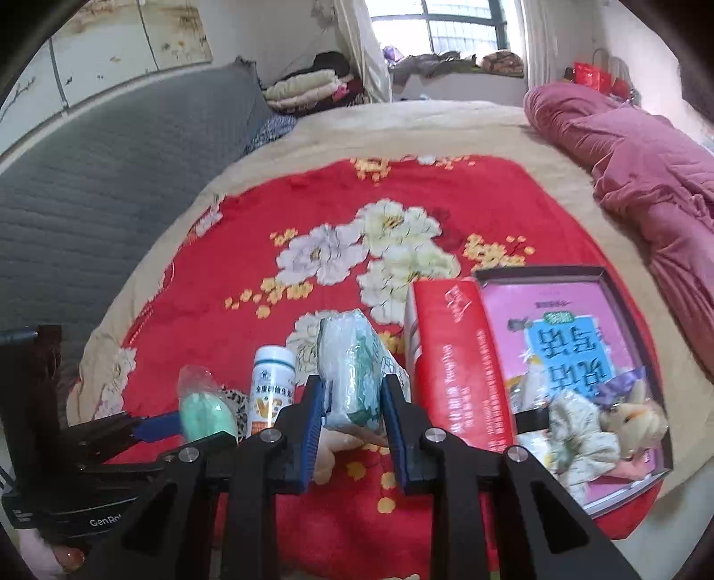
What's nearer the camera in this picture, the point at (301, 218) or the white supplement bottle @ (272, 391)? The white supplement bottle @ (272, 391).
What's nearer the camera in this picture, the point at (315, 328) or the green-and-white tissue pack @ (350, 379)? The green-and-white tissue pack @ (350, 379).
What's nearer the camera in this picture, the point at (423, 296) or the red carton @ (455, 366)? The red carton @ (455, 366).
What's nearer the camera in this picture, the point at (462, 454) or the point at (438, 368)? The point at (462, 454).
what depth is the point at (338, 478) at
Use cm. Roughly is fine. 22 centimeters.
